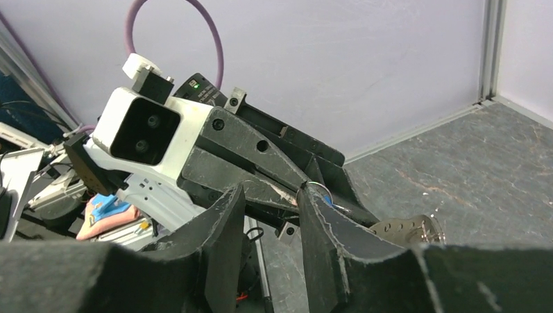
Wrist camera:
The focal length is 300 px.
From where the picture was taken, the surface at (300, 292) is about 0.58 m away.
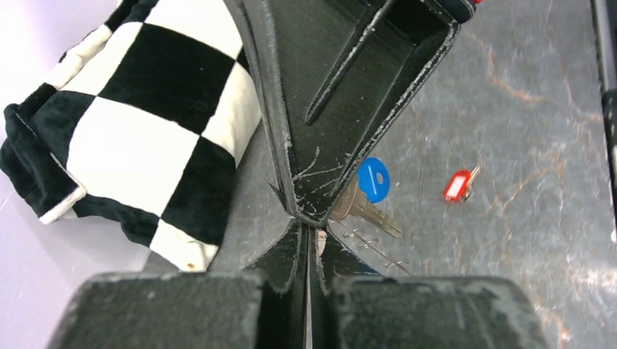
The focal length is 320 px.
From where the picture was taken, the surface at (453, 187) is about 0.39 m away.
